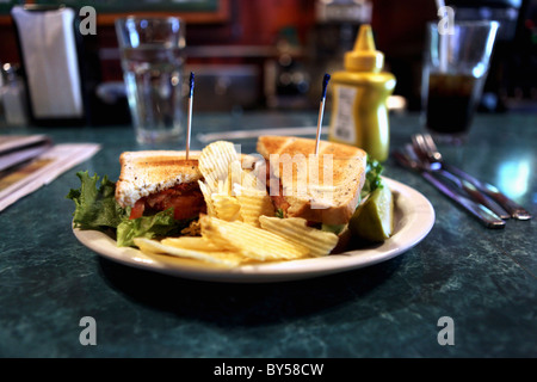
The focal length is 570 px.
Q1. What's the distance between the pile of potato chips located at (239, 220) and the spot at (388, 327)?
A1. 12.7 cm

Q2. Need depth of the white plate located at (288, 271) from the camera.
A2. 33.4 cm

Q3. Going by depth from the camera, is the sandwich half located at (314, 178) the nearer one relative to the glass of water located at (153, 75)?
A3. Yes

